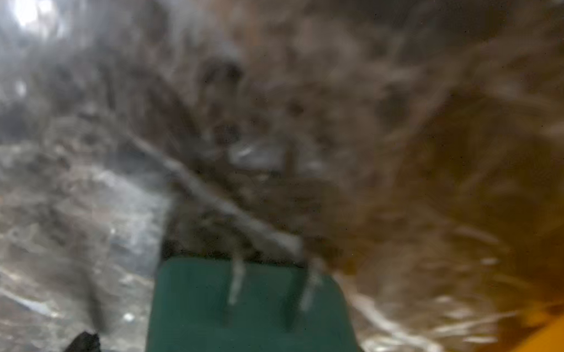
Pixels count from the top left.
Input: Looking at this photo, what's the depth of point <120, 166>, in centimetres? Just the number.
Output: 6.7
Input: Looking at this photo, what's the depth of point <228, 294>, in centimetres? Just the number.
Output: 7.9
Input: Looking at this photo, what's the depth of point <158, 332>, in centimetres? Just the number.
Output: 7.1
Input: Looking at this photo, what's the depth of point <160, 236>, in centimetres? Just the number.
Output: 7.9
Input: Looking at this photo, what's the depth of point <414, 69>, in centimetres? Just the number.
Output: 6.5
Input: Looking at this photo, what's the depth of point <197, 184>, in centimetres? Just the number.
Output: 7.2
